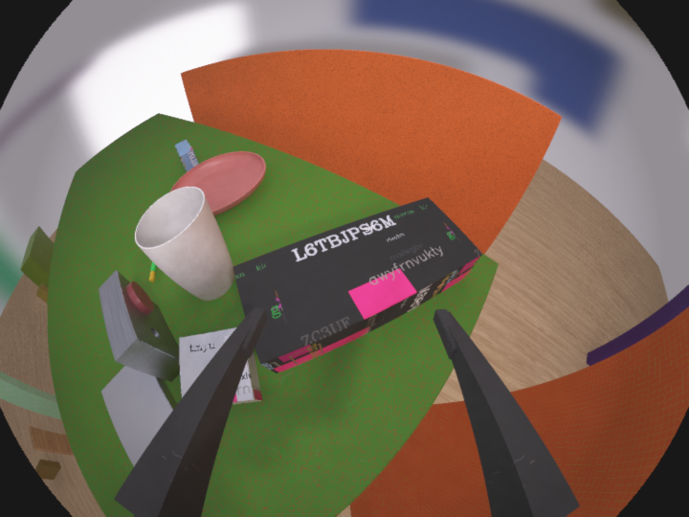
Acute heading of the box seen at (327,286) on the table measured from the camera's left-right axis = 27 deg
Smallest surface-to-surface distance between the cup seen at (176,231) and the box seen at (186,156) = 8.4 in
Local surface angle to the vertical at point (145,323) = 0 deg
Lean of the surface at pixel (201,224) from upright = 1 deg
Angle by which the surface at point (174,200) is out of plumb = 1 deg
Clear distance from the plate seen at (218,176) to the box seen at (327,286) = 4.7 in
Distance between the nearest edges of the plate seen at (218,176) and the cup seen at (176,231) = 2.1 in
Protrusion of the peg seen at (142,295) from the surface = 0.3 in
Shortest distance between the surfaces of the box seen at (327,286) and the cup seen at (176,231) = 0.7 in
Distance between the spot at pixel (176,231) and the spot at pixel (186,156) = 8.6 in
